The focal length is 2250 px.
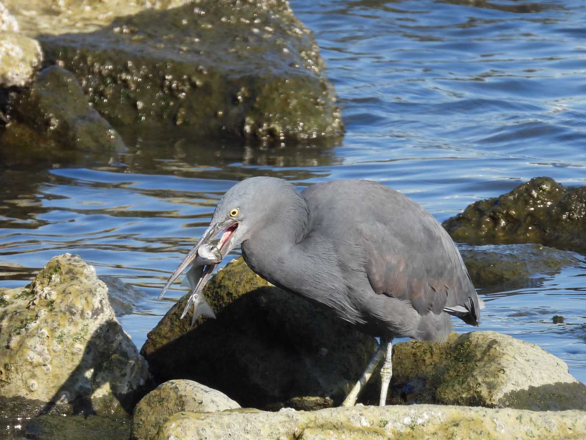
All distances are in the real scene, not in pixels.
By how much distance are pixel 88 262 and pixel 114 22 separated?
976 centimetres

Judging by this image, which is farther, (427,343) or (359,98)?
(359,98)

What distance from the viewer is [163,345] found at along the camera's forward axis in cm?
1211

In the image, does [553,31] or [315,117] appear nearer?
[315,117]

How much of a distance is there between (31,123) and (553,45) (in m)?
10.8

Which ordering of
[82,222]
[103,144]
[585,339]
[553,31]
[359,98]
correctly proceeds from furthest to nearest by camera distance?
[553,31] > [359,98] > [103,144] > [82,222] > [585,339]

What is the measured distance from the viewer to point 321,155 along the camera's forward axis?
22.5m

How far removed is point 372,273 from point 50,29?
47.3 ft

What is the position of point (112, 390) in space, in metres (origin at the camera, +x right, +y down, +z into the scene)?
(-0.90, 0.85, 11.22)

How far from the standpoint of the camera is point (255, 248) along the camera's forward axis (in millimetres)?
9879

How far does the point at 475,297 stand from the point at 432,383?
1.21 meters

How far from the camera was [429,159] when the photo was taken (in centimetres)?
2238

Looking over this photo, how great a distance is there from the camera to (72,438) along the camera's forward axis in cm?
1057

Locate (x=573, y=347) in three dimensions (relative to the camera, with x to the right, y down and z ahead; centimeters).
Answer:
(161, 73, 1287)

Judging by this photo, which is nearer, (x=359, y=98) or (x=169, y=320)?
(x=169, y=320)

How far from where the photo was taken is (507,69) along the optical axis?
29.1 metres

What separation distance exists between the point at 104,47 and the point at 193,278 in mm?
14282

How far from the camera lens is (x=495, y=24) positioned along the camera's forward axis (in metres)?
33.7

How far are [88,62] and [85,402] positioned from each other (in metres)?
13.0

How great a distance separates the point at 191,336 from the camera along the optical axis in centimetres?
1195

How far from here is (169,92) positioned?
78.9 feet

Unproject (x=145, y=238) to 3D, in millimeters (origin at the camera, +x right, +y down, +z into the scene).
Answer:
(-1146, 147, 17522)

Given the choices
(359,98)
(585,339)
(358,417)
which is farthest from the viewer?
(359,98)
